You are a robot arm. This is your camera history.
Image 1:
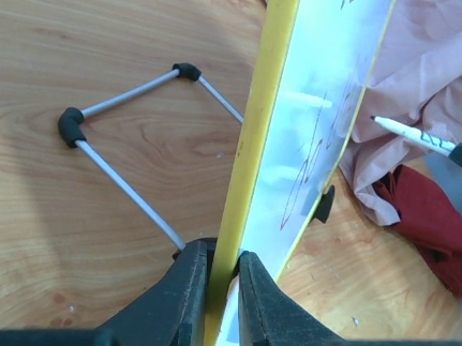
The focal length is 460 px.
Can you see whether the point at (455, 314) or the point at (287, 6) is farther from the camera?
The point at (455, 314)
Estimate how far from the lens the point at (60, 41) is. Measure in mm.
About 293mm
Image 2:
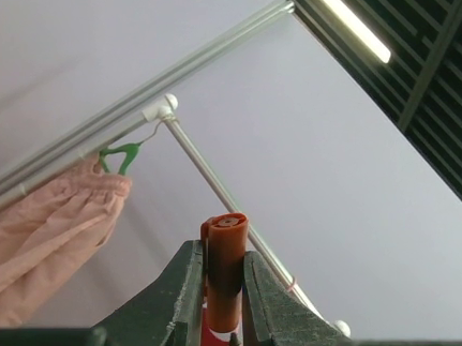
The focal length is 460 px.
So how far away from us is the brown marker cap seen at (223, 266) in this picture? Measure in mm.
About 138mm
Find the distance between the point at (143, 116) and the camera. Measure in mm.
About 782mm
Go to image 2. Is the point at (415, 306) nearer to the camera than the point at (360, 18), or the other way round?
The point at (415, 306)
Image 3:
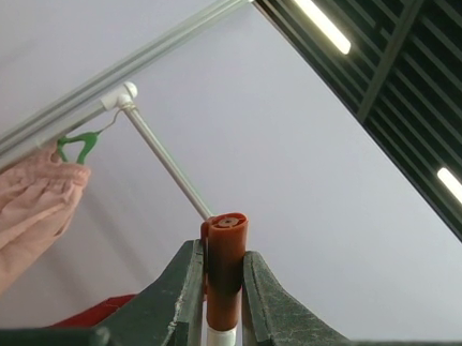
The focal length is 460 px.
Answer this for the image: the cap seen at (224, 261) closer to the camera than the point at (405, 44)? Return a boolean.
True
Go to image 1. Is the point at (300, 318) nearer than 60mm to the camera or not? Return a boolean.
False
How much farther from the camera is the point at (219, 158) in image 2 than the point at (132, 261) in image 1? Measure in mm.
742mm
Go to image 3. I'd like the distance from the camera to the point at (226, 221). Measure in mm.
About 136mm
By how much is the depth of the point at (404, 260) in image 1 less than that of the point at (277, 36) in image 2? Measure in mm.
570mm
